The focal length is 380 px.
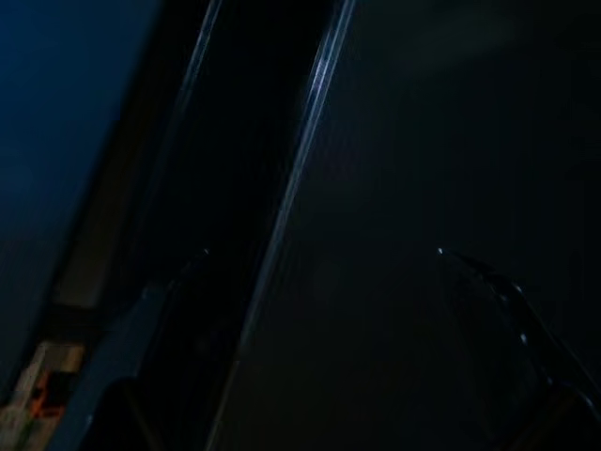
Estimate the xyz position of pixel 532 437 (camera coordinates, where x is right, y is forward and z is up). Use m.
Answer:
(0.039, 0.064, -0.036)

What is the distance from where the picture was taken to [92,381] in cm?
6.2

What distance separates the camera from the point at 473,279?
9.1 centimetres

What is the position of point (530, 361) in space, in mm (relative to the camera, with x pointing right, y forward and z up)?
(42, 69, -25)

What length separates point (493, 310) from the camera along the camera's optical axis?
0.081 m

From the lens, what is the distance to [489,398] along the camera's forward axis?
0.252 feet

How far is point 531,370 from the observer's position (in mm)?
68

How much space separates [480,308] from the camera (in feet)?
0.283

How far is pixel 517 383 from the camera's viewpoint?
0.070 metres

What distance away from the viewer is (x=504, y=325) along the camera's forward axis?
0.251 ft

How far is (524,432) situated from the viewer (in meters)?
0.065

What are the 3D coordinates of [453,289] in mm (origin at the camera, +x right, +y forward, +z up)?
(40, 100, -17)
